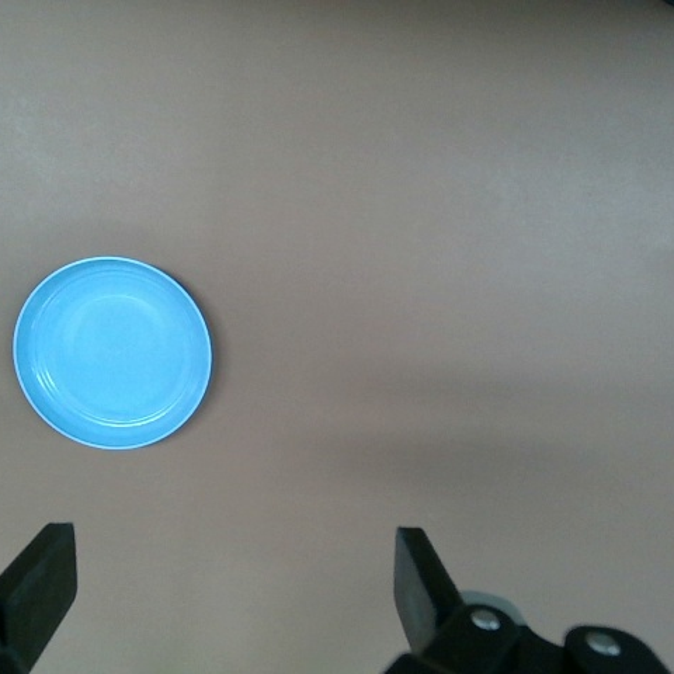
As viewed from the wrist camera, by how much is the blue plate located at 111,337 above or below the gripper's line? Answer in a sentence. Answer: It's 0.015 metres up.
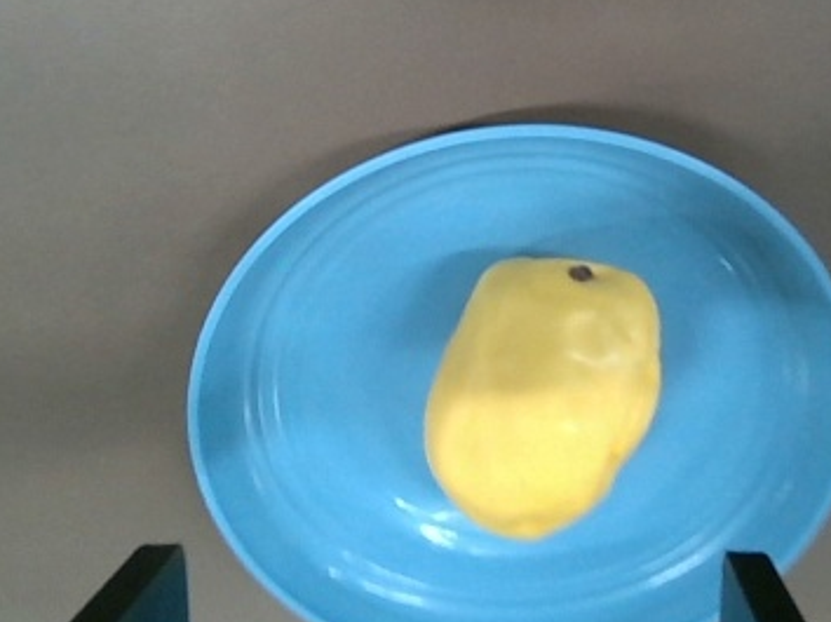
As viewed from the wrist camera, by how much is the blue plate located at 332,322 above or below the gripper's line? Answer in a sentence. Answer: It's 0.021 metres up.
